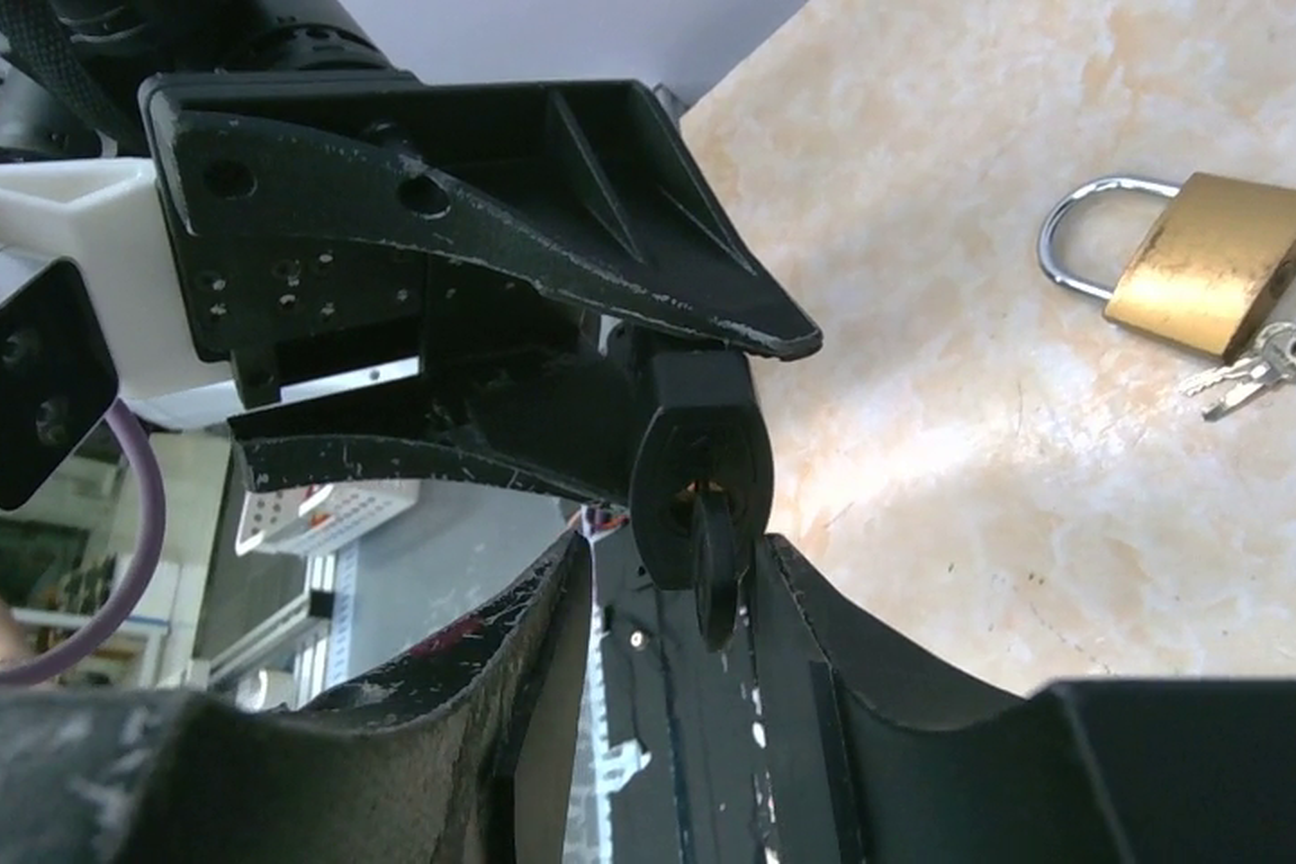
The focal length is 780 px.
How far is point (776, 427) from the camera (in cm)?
44.4
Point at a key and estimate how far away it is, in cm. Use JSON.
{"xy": [710, 558], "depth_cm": 15.0}
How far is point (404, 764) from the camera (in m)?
0.047
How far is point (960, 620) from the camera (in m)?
0.337
